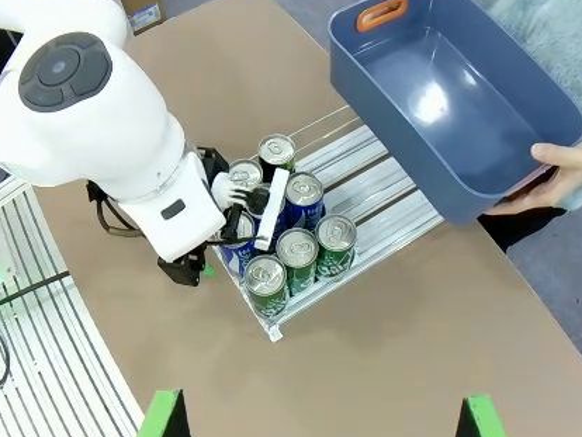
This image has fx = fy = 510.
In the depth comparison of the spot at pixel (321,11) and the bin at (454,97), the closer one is the bin at (454,97).
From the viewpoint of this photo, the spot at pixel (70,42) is 31cm away.
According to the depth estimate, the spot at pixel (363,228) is 78cm from the camera.
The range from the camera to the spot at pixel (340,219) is 64cm.
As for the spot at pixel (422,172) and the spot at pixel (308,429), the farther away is the spot at pixel (308,429).
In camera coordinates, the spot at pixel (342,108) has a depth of 88cm.
